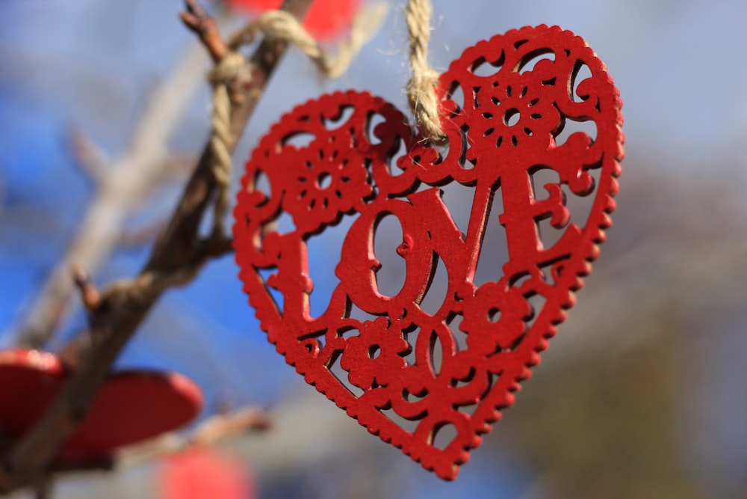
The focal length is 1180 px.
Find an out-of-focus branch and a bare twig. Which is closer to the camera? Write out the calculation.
Out-of-focus branch: pixel (113, 194), depth ≈ 39.9 cm
Bare twig: pixel (87, 289), depth ≈ 24.9 cm
Depths: 24.9 < 39.9
Answer: bare twig
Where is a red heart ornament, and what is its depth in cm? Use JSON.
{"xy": [372, 190], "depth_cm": 21.8}
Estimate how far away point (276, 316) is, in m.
0.222
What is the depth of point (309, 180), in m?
0.227
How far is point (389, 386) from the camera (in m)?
0.204
